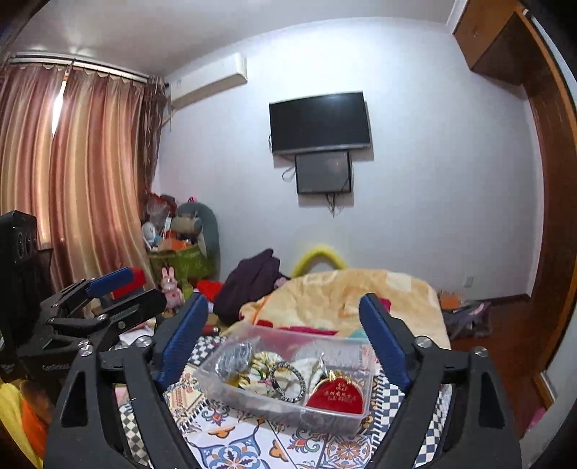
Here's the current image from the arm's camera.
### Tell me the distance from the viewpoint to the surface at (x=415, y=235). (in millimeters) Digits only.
1454

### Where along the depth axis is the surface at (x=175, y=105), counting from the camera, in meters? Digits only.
1.839

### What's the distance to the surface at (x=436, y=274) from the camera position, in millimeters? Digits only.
1445

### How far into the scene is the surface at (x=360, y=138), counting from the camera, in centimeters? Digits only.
138.1

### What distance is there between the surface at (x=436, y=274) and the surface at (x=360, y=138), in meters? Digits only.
1.188

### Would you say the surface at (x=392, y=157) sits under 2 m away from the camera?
Yes.

